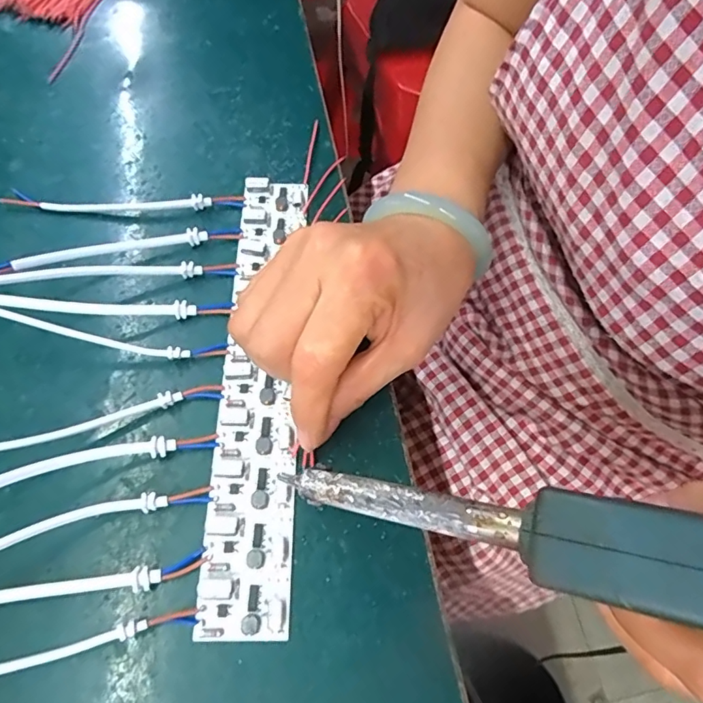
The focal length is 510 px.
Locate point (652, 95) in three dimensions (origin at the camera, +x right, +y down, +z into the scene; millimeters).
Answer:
(104, -88, 176)

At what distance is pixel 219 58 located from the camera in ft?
1.202

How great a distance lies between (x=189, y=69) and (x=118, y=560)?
1.045ft

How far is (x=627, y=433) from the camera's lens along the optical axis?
0.316m

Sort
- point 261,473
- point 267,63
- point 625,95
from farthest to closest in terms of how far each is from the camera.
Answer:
1. point 267,63
2. point 261,473
3. point 625,95

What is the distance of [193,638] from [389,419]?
12.4 centimetres

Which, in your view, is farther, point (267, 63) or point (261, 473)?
point (267, 63)

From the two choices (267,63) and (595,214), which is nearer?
(595,214)

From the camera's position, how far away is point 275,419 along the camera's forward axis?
0.799ft

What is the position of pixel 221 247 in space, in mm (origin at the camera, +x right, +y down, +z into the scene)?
(-74, -59, 291)

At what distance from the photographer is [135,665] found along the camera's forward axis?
0.198 metres

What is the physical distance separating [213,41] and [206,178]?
0.450ft

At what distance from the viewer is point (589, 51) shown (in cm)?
19.3

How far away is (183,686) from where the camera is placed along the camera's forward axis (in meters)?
0.196

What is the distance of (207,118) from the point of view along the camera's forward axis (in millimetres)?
335

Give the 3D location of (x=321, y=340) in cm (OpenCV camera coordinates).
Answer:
(-1.2, -0.4, 19.5)

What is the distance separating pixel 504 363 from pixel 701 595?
0.215 meters

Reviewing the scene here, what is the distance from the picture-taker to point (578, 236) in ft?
0.740

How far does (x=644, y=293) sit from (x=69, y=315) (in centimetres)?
25.7

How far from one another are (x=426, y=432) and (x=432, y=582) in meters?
0.131

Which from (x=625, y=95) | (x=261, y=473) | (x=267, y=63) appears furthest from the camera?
(x=267, y=63)

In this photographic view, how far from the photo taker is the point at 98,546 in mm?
217

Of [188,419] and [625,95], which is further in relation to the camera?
[188,419]
